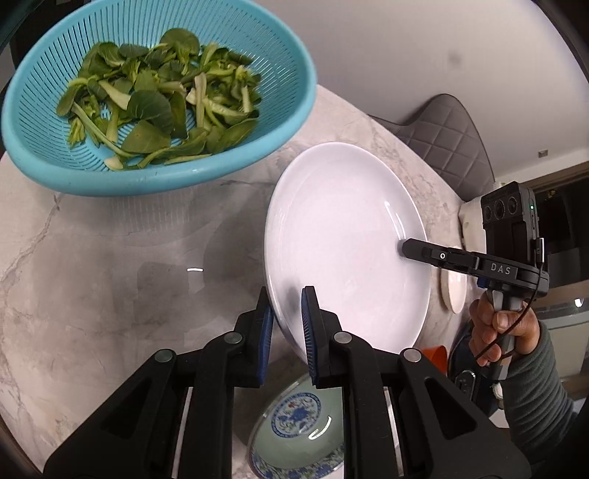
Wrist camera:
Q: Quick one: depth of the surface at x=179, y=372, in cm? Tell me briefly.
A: It's about 6.0 cm away.
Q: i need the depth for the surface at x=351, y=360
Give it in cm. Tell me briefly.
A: I'd say 6.3 cm.
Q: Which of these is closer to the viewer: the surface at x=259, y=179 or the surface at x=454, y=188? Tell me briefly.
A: The surface at x=259, y=179 is the nearer one.
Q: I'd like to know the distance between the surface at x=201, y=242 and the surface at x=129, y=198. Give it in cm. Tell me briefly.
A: The distance is about 6.1 cm.
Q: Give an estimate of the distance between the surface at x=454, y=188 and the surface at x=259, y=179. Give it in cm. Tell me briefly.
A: That's roughly 88.9 cm.
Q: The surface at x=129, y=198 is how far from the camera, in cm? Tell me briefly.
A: 12.6 cm, roughly.
